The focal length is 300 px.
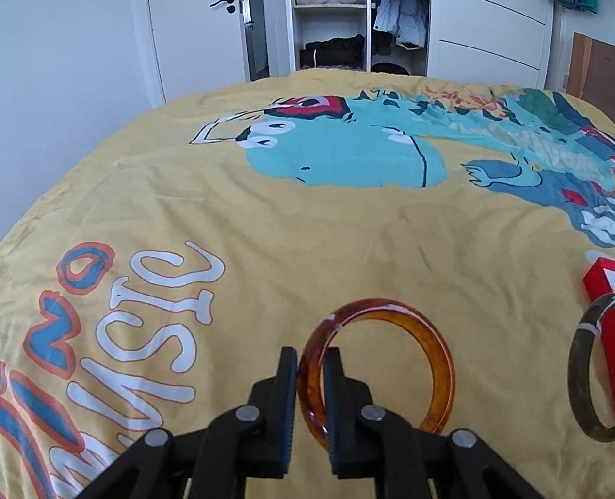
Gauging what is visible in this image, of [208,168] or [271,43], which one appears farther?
[271,43]

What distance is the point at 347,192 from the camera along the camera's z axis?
0.361m

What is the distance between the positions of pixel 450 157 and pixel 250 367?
0.440 m

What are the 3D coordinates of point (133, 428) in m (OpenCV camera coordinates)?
(-0.125, 0.123, 0.156)

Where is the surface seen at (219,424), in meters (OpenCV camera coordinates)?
(-0.024, 0.046, 0.066)

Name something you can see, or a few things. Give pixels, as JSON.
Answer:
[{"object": "white door", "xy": [198, 24]}, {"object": "amber bangle", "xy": [440, 369]}]

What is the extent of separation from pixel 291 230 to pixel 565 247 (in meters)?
0.349

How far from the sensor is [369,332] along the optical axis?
226mm

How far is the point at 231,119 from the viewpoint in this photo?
633 mm

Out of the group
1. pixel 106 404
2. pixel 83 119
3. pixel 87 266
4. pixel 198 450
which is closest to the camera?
pixel 198 450

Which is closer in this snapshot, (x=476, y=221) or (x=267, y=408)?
(x=267, y=408)

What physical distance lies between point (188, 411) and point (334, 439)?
153mm

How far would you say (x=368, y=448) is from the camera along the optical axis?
0.063m

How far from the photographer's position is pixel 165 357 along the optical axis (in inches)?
8.03

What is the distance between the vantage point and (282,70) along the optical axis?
138.4 cm

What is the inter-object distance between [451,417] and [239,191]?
34.2 centimetres

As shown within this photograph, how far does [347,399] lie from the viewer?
82 mm

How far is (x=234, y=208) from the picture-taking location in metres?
0.350
